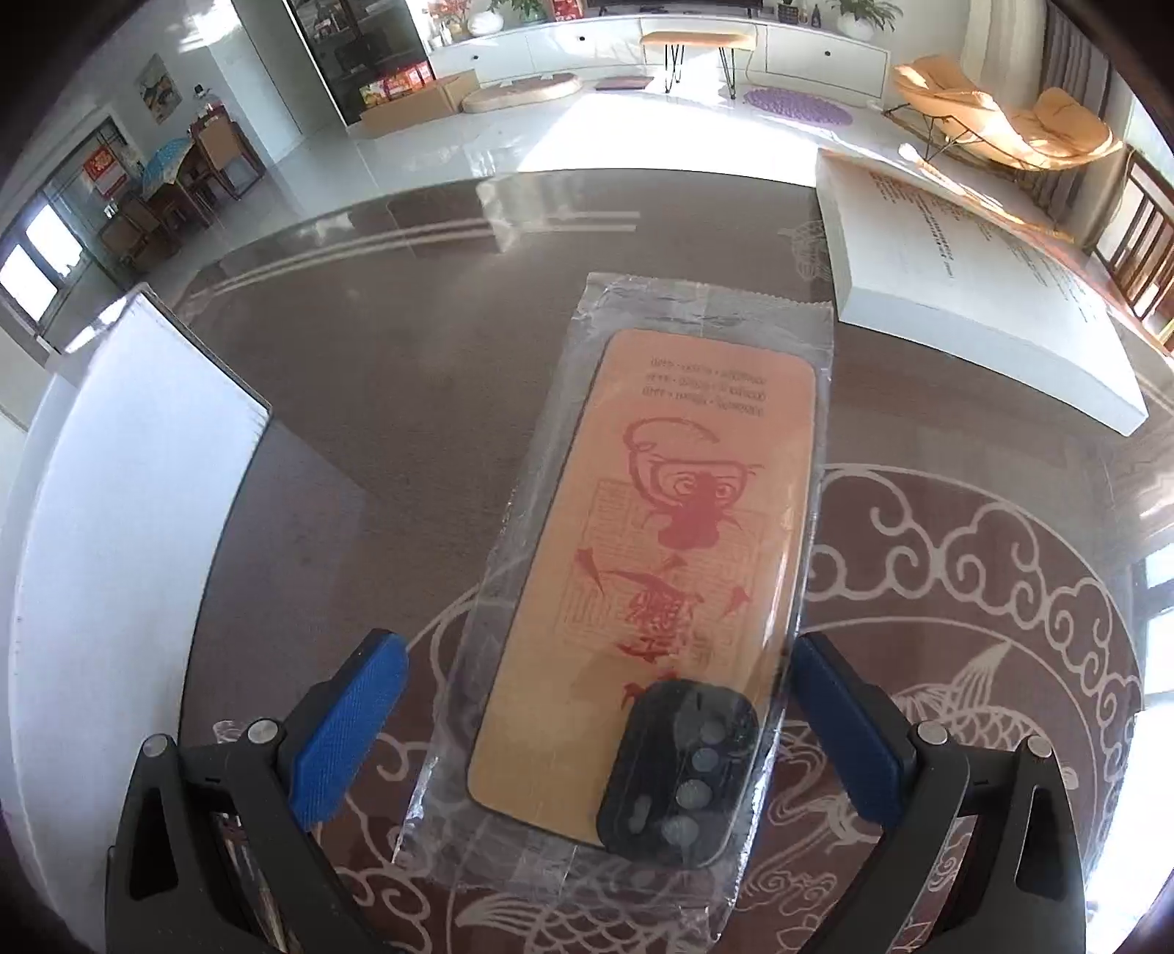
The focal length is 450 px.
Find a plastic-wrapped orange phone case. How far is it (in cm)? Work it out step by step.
Position in the image: (670, 548)
Edges: (535, 553), (785, 628)
Span in the image = √((785 - 535)² + (628 - 553)²) = 261 px
Real span ≈ 7.1 cm
Depth = focal length · real span / span in the image = 450 · 7.1 / 261 = 12.2 cm
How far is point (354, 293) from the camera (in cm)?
21.3
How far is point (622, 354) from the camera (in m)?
0.15
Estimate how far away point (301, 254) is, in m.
0.26
